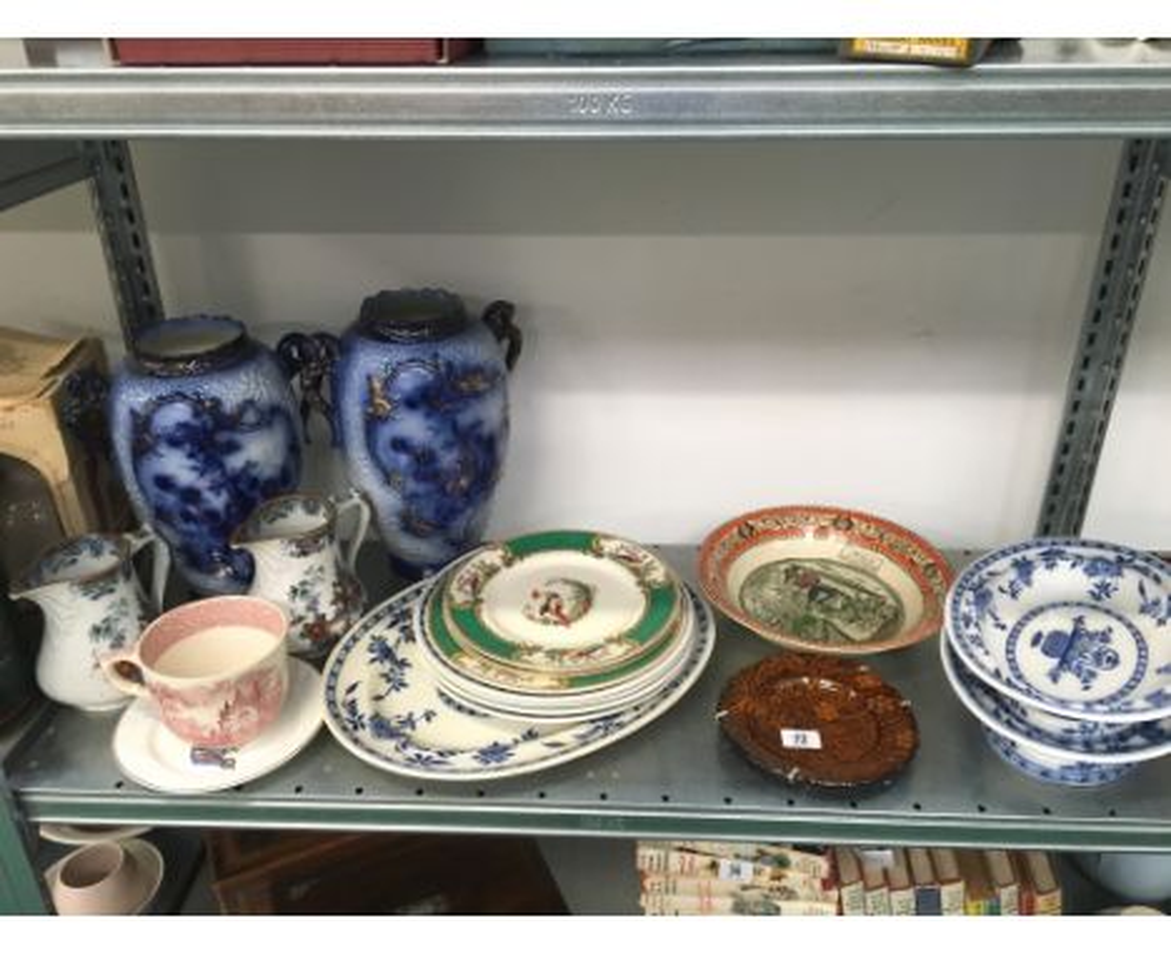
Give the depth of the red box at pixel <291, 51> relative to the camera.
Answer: 1.29 m.
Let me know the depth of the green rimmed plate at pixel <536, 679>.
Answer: 1.56 m.
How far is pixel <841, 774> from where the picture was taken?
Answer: 1.54 m.
